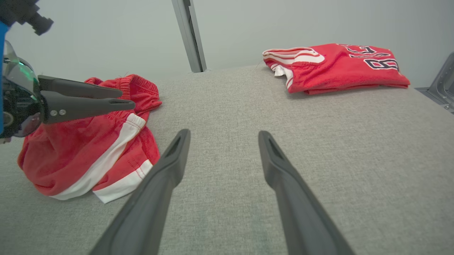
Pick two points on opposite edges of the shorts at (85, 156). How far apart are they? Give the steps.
Real span ≈ 19.8 cm
Opposite edges: (45, 195), (157, 90)
Span in pixels = √((157 − 45)² + (195 − 90)²) = 154 px
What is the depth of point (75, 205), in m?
0.180
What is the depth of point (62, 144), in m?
0.177
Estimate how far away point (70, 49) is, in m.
0.638
